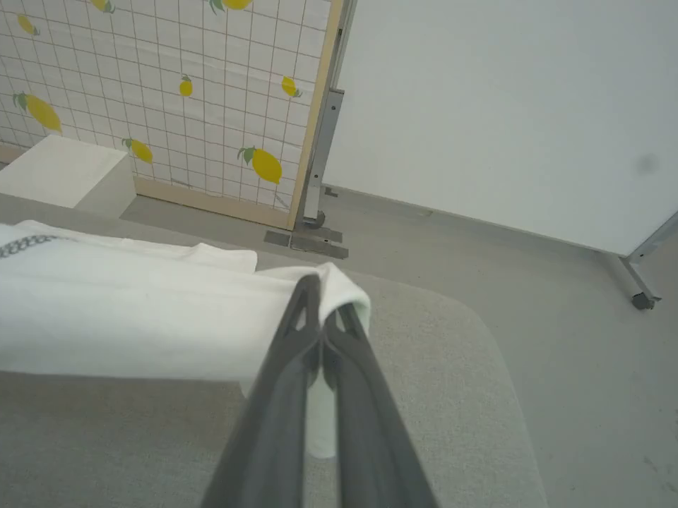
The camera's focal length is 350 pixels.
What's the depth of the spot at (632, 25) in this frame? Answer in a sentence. From where the picture was taken, the spot at (632, 25) is about 80.9 centimetres away.
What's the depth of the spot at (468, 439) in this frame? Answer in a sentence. From where the picture was taken, the spot at (468, 439) is about 36.2 centimetres away.
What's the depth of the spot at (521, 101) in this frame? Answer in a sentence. From where the picture was taken, the spot at (521, 101) is about 93.8 centimetres away.
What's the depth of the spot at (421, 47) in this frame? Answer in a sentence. From where the picture was taken, the spot at (421, 47) is about 85.5 centimetres away.
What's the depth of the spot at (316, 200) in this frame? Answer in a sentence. From where the picture was taken, the spot at (316, 200) is about 106.9 centimetres away.
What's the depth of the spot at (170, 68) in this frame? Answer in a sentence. From where the picture was taken, the spot at (170, 68) is about 73.0 centimetres away.
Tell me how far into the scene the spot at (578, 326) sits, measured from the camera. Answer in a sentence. The spot at (578, 326) lies at roughly 109.1 centimetres from the camera.
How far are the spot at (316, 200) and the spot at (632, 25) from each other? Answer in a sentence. In the real scene, the spot at (316, 200) and the spot at (632, 25) are separated by 86.0 centimetres, point to point.
